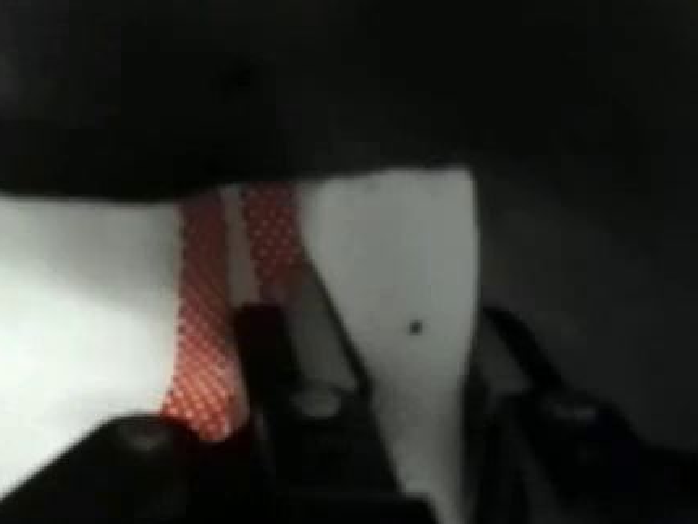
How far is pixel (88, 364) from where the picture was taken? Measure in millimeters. About 165mm.
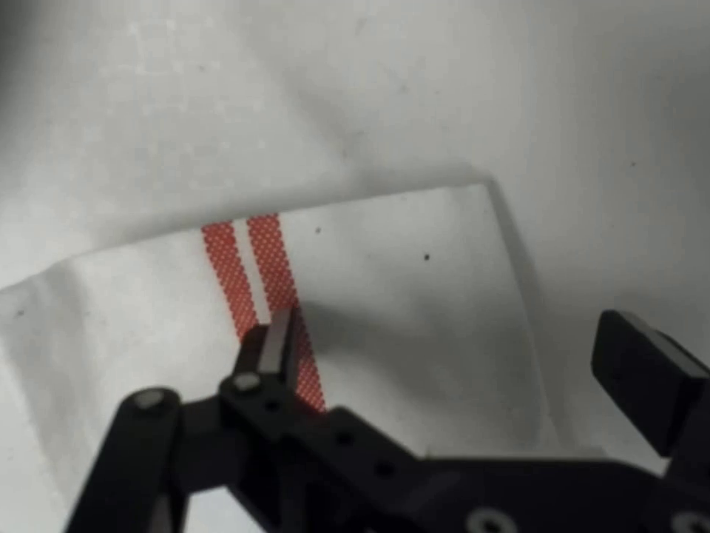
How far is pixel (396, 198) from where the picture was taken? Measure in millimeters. About 165mm.
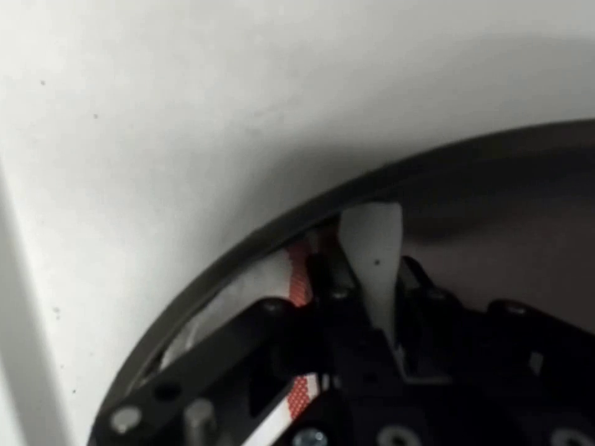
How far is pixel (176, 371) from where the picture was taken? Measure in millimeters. About 93mm.
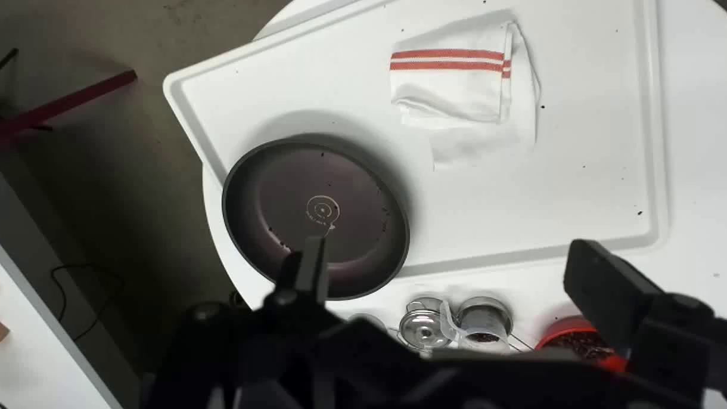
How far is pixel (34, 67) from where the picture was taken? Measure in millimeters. About 1585mm.
